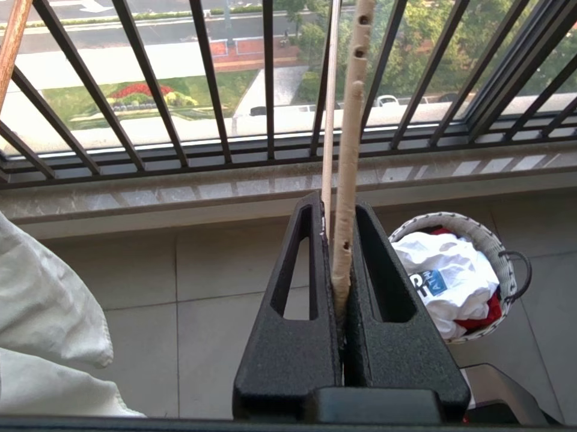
**Question:** how far away is the spot at (220, 229) from the camera in this shot
I need it in inches. Tell me briefly.
**Answer:** 55.2 inches or so.

**Question:** how far away is the spot at (122, 174) from the camera in this shot
I need it in inches. Tell me briefly.
**Answer:** 44.2 inches or so.

**Question:** how far away is the spot at (520, 240) from the camera in this shot
I need it in inches. Tell me briefly.
**Answer:** 56.4 inches or so.

**Question:** how far away is the spot at (64, 106) from the camera in this shot
I need it in inches. Tell me briefly.
**Answer:** 36.0 inches or so.

